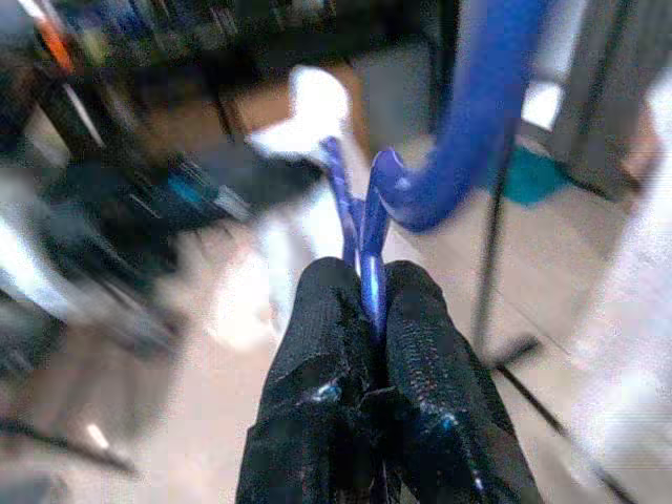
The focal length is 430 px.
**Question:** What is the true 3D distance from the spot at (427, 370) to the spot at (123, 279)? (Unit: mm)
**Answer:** 132 millimeters

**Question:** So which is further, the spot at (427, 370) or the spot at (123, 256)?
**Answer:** the spot at (123, 256)

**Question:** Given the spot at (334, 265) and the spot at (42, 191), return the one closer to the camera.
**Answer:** the spot at (334, 265)

